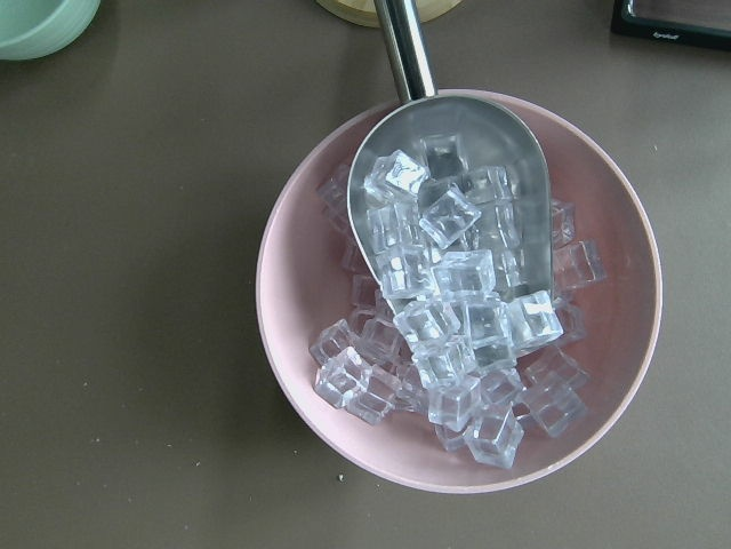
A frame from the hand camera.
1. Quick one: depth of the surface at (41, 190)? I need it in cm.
38.0cm or so.
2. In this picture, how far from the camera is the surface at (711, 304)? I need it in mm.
344mm, roughly.
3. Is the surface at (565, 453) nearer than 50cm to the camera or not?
Yep.
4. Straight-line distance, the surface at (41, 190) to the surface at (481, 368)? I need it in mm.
About 331mm.
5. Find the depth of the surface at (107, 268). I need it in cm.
Estimated at 37.4cm.
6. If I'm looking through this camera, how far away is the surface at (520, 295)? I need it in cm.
Maybe 26.7cm.
